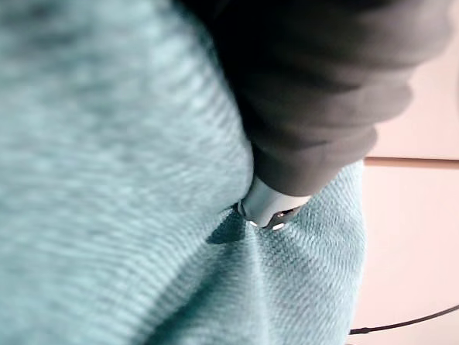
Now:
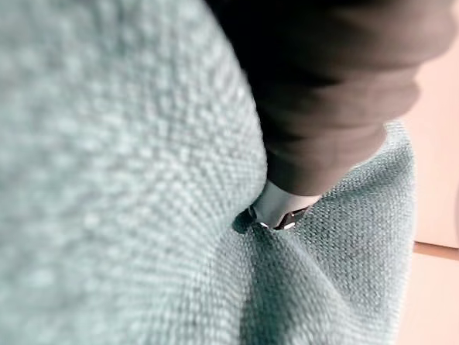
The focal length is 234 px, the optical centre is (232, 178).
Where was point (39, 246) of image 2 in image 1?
out of view
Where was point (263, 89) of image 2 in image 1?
moved
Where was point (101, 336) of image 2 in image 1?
out of view
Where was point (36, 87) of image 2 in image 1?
out of view
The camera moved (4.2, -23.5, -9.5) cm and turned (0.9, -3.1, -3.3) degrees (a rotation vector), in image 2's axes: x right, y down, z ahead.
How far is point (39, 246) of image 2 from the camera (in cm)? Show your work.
Match in image 1: out of view, so can't triangulate
Estimated depth ≈ 4.7 cm
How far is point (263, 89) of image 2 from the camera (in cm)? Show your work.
Match in image 1: it moved, so can't triangulate
Estimated depth ≈ 6.4 cm
